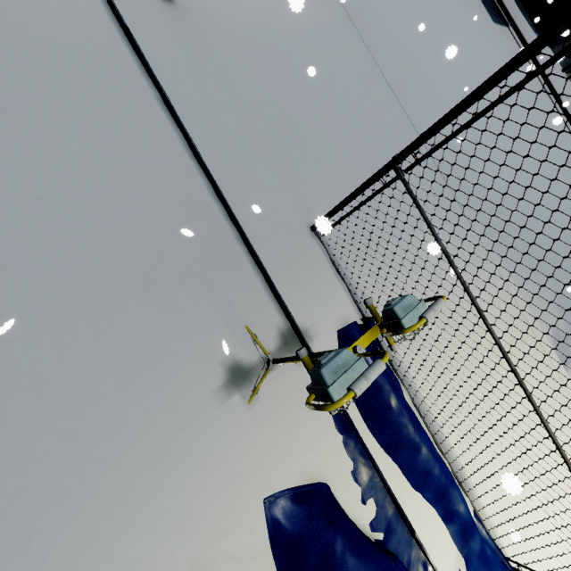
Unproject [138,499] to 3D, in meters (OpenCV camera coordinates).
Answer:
(-1.19, 1.74, 2.32)

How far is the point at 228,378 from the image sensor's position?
292cm

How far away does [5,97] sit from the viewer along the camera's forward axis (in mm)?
2709

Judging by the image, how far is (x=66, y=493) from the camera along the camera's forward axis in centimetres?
213

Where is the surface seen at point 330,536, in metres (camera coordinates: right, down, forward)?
(0.42, 2.37, 2.69)

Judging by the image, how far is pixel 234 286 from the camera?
3.25 metres

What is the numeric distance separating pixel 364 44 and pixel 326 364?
24.4ft

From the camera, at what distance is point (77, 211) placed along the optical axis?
8.89ft

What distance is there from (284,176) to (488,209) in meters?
6.33

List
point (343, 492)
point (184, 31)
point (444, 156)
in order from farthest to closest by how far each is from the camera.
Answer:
point (444, 156), point (184, 31), point (343, 492)

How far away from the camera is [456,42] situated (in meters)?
10.1

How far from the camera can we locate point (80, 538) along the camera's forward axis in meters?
2.10

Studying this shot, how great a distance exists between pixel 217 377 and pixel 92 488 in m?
1.23

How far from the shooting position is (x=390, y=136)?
5.56m

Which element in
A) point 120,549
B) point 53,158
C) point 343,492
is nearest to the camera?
point 120,549

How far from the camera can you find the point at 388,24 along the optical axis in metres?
7.74

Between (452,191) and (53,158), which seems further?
(452,191)

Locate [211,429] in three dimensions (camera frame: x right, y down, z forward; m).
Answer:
(-0.71, 1.37, 2.71)

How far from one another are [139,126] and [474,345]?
588cm

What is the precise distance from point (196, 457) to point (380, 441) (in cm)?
211

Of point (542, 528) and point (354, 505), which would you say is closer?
point (354, 505)

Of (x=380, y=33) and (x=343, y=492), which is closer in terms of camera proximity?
(x=343, y=492)

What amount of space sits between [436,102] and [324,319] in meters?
7.77
